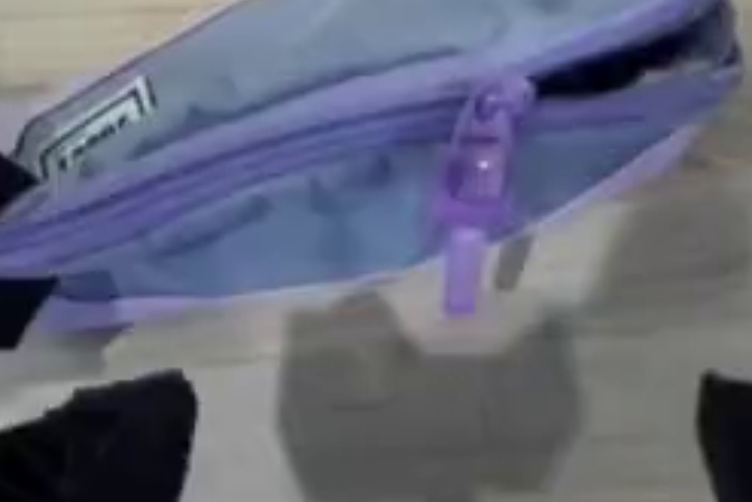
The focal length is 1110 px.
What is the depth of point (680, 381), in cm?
32.7
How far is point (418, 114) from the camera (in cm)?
23.4
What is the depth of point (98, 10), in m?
0.34
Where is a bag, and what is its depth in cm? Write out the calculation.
Location: (436, 92)
Edges: (54, 276), (730, 6)
Size in pixels = √((730 − 54)² + (276 − 6)²) = 728 px
Real size ≈ 16.6 cm
Distance from the camera = focal length × real size / size in pixels = 1110 × 16.6 / 728 = 25.3 cm
